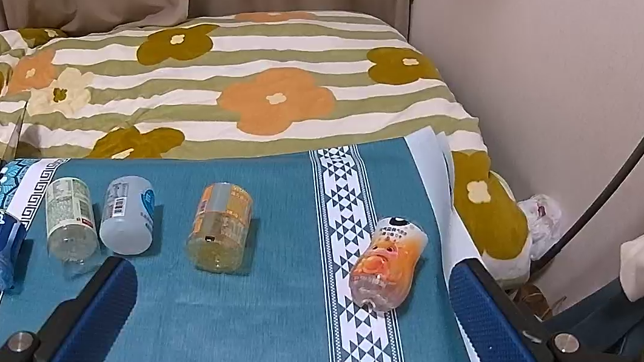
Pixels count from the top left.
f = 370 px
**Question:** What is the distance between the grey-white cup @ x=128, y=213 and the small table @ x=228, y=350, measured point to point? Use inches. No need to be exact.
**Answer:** roughly 7 in

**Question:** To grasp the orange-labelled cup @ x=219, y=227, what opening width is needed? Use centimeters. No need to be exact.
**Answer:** roughly 6 cm

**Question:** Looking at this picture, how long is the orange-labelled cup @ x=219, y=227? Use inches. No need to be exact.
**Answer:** roughly 4 in

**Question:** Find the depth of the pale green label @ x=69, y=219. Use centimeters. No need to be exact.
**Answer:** roughly 36 cm

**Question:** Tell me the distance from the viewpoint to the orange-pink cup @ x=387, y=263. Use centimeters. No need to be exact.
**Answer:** roughly 32 cm

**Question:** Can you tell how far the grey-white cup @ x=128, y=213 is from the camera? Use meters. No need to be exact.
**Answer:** roughly 0.37 m

